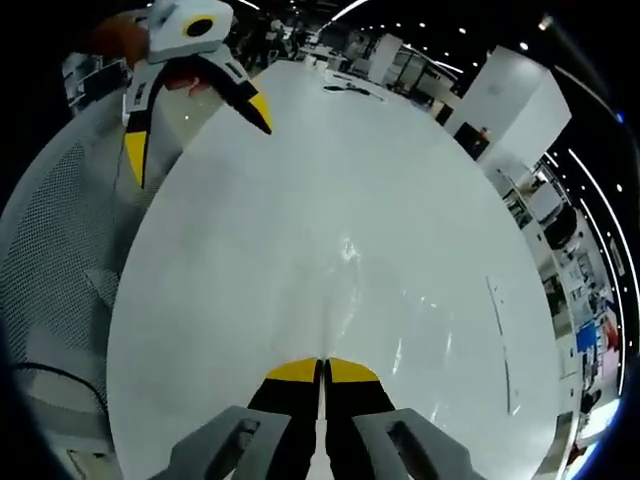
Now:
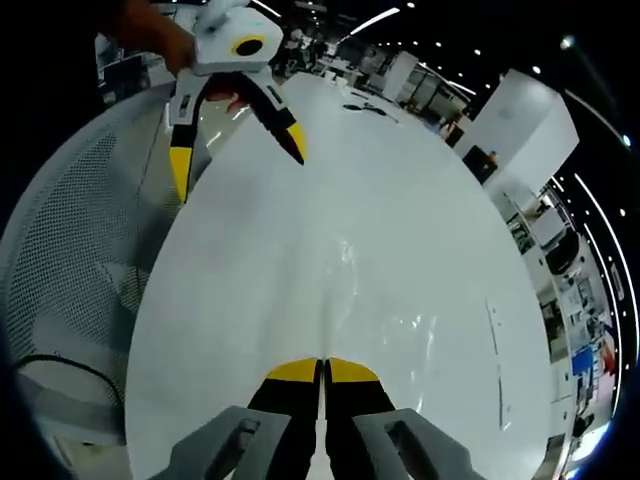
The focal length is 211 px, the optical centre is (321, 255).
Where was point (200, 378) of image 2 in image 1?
[177, 381]
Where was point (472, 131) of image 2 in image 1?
[461, 108]
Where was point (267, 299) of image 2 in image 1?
[242, 290]
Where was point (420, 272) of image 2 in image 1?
[415, 250]
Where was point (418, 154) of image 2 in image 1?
[406, 131]
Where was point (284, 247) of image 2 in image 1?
[260, 232]
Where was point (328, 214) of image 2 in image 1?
[308, 194]
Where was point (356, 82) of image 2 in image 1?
[340, 67]
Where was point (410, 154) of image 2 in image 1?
[398, 131]
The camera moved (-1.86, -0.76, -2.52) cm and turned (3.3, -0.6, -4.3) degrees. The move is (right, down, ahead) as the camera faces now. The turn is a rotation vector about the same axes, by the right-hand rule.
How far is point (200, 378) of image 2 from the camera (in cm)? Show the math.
Match in image 1: (177, 381)
Lens distortion: too large to triangulate
Estimated depth ≈ 14.4 cm
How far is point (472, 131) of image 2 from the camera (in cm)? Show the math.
Match in image 1: (461, 108)
Lens distortion: too large to triangulate
Estimated depth ≈ 209.6 cm
